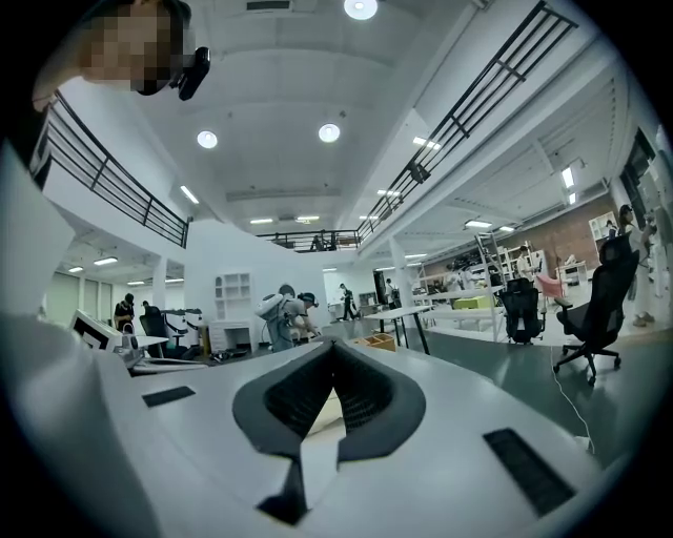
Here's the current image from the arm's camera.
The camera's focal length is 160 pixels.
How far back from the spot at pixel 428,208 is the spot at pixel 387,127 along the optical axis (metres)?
about 0.75m
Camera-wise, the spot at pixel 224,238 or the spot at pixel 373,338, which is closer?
the spot at pixel 373,338
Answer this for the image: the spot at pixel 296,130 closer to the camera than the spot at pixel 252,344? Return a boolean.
false
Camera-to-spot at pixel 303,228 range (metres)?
about 9.25m
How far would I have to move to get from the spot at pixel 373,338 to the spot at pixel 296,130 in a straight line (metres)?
about 5.57m
